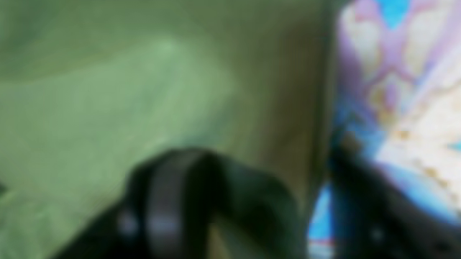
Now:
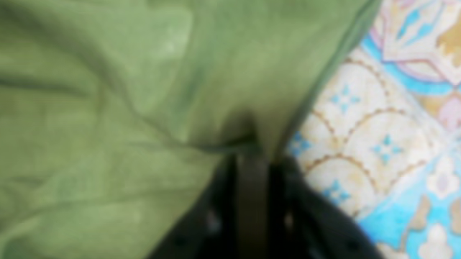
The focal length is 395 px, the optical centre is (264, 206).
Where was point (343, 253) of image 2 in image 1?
on the gripper
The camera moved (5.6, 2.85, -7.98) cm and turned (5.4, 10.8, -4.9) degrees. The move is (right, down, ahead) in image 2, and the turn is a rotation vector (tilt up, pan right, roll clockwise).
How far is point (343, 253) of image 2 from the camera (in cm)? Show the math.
In image 1: it moves with the camera, so can't triangulate
Depth ≈ 8.1 cm
